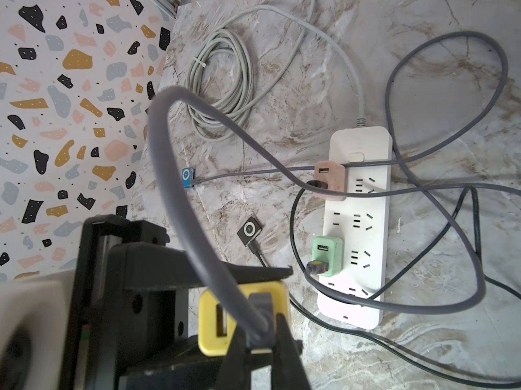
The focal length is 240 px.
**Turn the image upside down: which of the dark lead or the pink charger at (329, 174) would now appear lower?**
the pink charger

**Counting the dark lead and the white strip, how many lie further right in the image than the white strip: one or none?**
none

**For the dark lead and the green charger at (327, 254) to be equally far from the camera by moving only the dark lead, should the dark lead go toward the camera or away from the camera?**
toward the camera

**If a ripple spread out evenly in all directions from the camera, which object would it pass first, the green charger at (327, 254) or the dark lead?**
the green charger

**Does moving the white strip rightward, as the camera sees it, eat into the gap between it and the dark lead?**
no

